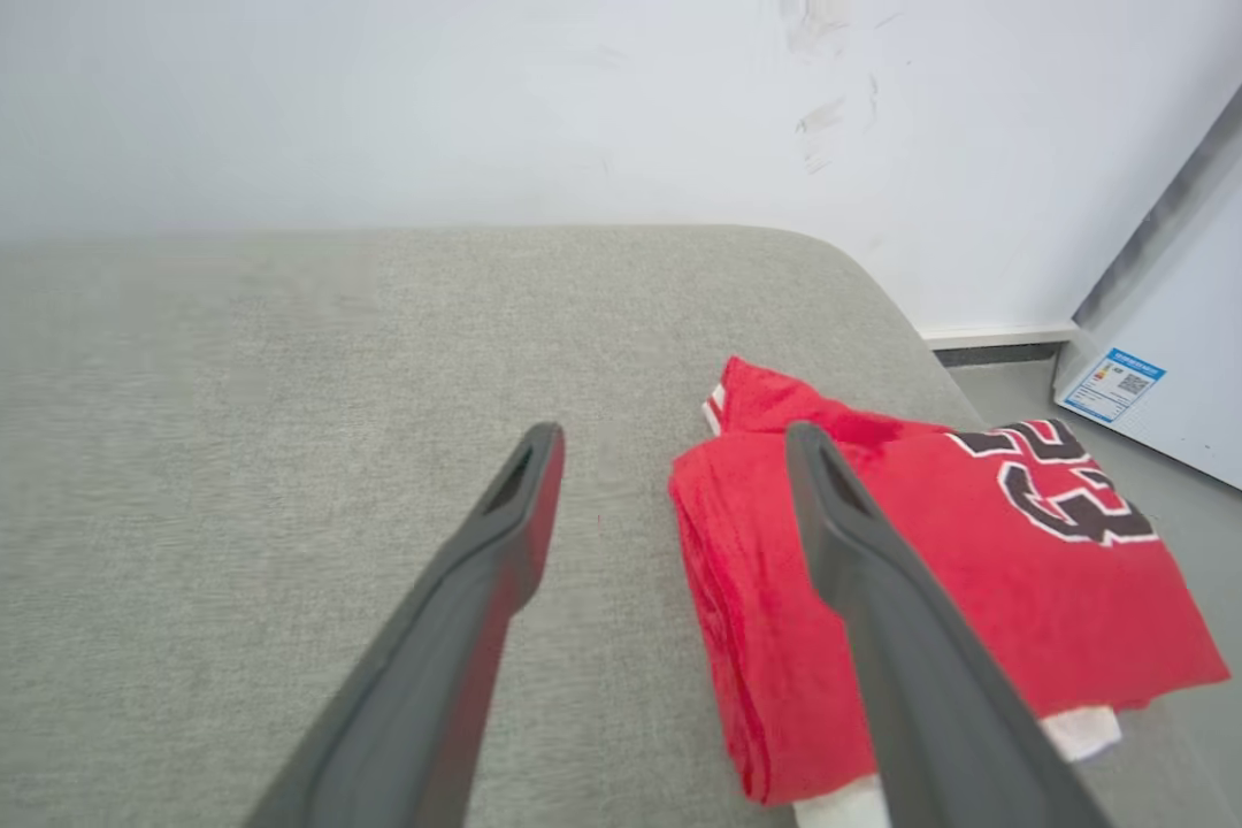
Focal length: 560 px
Operator: Would you mind estimating how wide the small blue-and-white label is (centimetres)? Roughly is fine. Digits only.
Robot: 10
Operator: Please tell me whether the garment or the white appliance is farther from the camera.
Robot: white appliance
Operator: how far away is the small blue-and-white label from the camera in this shot
Answer in centimetres. Roughly is fine. Digits only.
Robot: 76
